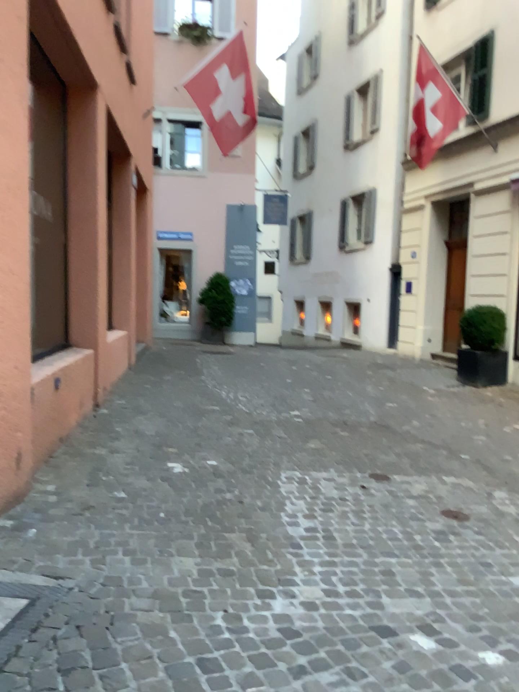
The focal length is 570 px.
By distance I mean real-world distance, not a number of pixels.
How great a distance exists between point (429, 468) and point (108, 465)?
8.89ft

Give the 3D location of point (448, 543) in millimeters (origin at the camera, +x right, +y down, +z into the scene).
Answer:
(1141, 1228, 3428)

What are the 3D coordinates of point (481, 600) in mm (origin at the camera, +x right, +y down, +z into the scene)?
(1071, 1259, 2750)

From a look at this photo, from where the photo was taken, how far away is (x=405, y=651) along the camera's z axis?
2.25 metres

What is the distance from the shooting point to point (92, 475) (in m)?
3.94

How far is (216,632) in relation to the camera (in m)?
2.22

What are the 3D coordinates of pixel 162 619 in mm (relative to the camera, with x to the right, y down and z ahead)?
(-382, 1114, 2270)

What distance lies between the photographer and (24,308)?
3240 mm

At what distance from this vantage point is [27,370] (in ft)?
10.9

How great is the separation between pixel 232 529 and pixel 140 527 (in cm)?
52

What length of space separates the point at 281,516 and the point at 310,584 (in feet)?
2.79

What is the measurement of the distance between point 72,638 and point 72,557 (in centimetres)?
67

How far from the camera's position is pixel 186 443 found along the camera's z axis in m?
4.99

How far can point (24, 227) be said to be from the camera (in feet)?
10.6

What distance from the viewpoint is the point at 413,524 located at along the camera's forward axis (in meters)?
3.67

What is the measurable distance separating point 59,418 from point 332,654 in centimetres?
299

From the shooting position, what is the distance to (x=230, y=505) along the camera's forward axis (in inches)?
144
